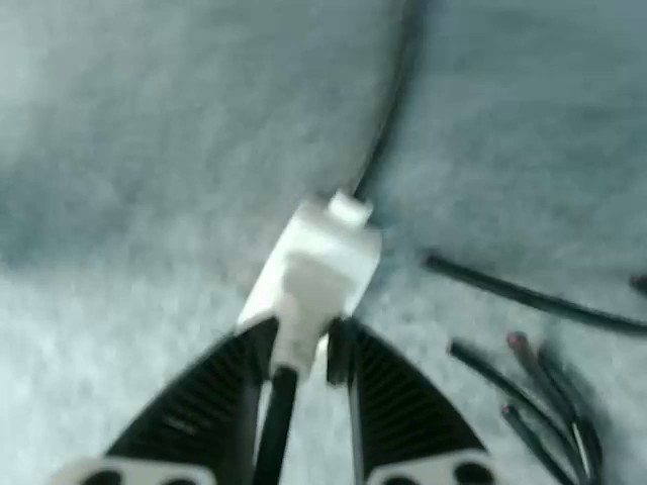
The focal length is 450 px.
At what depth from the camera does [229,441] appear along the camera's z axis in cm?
8.4

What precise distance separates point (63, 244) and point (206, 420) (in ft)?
0.30

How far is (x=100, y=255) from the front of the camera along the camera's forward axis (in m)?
0.14

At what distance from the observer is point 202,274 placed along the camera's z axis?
13.3 centimetres

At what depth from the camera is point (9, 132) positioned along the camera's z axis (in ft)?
0.44

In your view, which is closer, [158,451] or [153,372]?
[158,451]

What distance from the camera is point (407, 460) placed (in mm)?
81

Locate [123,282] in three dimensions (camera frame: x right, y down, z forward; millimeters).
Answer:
(-67, 12, 144)

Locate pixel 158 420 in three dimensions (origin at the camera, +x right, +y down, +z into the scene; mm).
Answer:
(-33, 34, 86)

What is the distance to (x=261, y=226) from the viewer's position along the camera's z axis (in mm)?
123

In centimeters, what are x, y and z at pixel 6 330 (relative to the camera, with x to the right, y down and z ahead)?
(-12.2, 3.3, 17.0)

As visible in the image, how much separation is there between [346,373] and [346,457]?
2.00 inches

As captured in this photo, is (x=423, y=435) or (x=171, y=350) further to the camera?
(x=171, y=350)

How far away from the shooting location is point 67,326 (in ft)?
0.52

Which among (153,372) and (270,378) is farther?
(153,372)

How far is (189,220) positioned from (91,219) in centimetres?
3.5

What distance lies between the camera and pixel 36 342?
0.550 feet

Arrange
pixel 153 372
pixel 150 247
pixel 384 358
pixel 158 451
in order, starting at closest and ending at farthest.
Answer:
pixel 158 451, pixel 384 358, pixel 150 247, pixel 153 372

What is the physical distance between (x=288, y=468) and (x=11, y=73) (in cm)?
14.7

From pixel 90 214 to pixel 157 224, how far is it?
0.02m

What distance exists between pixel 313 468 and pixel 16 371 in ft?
0.40

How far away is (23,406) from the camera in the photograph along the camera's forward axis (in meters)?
0.19

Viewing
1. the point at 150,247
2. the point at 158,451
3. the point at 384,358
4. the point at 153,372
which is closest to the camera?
the point at 158,451
